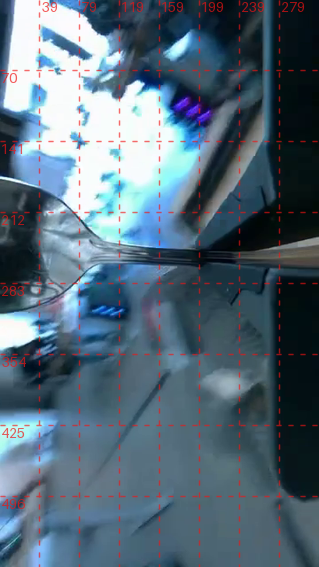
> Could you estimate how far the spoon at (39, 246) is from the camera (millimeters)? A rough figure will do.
100
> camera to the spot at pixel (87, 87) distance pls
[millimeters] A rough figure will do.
2659
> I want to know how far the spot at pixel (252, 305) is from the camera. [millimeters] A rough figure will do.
64
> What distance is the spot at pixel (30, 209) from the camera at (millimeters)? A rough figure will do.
100
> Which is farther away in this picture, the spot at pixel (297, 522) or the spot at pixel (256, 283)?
spot at pixel (297, 522)
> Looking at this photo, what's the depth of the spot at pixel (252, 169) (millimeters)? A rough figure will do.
64
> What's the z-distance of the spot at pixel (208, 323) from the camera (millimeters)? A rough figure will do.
390
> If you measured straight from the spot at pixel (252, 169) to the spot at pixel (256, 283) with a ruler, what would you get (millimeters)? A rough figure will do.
26
